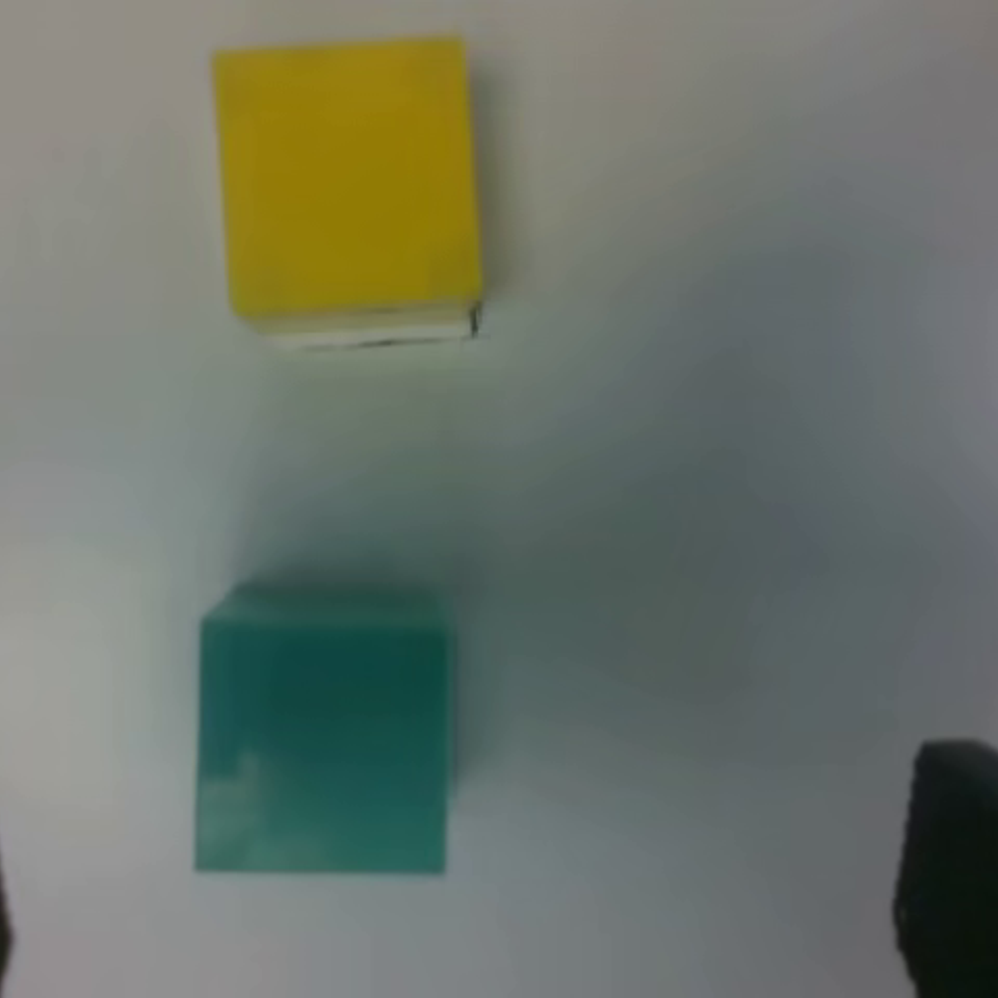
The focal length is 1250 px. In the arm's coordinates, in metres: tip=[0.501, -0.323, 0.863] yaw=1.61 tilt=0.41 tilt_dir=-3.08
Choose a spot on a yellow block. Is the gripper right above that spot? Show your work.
Yellow block: at (346, 184)
Where the gripper would land: (422, 712)
Gap right in the image ≈ -0.011 m
Gap up in the image ≈ 0.081 m
Image right, in the arm's axes = (cos(yaw), sin(yaw)) = (cos(1.61), sin(1.61)) = (-0.039, 0.999)
Image up, in the arm's axes = (-sin(yaw), cos(yaw)) = (-0.999, -0.039)
Move = gap right × image right + gap up × image up = -0.011 × (-0.039, 0.999) + 0.081 × (-0.999, -0.039) = (-0.080, -0.014) m
New position = tip + move = (0.501, -0.323) + (-0.080, -0.014) = (0.421, -0.337) m
Distance to move = √((-0.080)² + (-0.014)²) = 0.081 m
Lined up (within 0.02 m)? 0.081 ≥ 0.02, so no
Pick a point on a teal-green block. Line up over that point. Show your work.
Teal-green block: at (321, 726)
Where the gripper would land: (422, 712)
Gap right in the image ≈ -0.015 m
Gap up in the image ≈ -0.002 m
Image right, in the arm's axes = (cos(yaw), sin(yaw)) = (cos(1.61), sin(1.61)) = (-0.039, 0.999)
Image up, in the arm's axes = (-sin(yaw), cos(yaw)) = (-0.999, -0.039)
Move = gap right × image right + gap up × image up = -0.015 × (-0.039, 0.999) + (-0.002) × (-0.999, -0.039) = (0.003, -0.015) m
New position = tip + move = (0.501, -0.323) + (0.003, -0.015) = (0.504, -0.338) m
Distance to move = √(0.003² + (-0.015)²) = 0.015 m
Lined up before moving (within 0.02 m)? 0.015 < 0.02, so yes
